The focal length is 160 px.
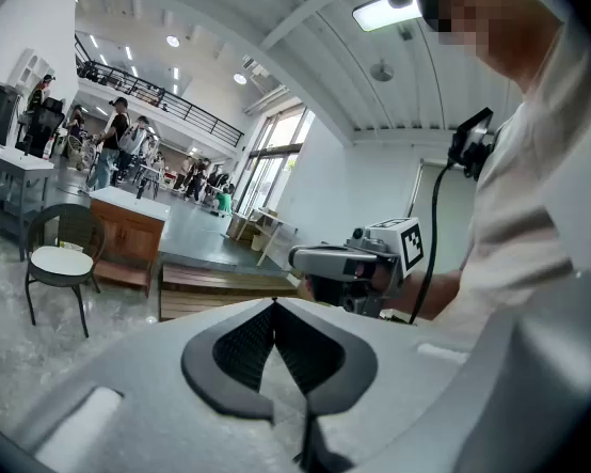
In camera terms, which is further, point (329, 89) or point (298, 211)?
point (298, 211)

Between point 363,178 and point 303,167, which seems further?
point 303,167

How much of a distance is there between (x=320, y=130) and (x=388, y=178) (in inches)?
70.96

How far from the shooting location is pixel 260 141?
17.168ft

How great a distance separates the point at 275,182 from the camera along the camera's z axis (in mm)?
4139

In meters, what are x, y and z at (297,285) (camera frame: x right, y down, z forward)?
(0.031, 0.774, 2.503)

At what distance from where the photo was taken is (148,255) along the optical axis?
0.97 m

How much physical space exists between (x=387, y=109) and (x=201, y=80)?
23.047 ft

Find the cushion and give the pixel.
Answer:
(59,262)

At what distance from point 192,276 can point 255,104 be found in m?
6.36

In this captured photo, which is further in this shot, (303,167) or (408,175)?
(303,167)

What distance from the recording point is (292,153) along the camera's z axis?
389.5 centimetres

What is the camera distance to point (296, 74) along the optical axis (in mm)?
1324

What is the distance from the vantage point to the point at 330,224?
2458 millimetres

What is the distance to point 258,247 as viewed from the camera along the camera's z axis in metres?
3.03

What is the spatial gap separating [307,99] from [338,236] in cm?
191.9

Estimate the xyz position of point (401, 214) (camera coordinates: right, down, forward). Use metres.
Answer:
(1.313, -0.251, 1.811)

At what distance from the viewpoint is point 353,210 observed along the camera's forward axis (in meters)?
2.24
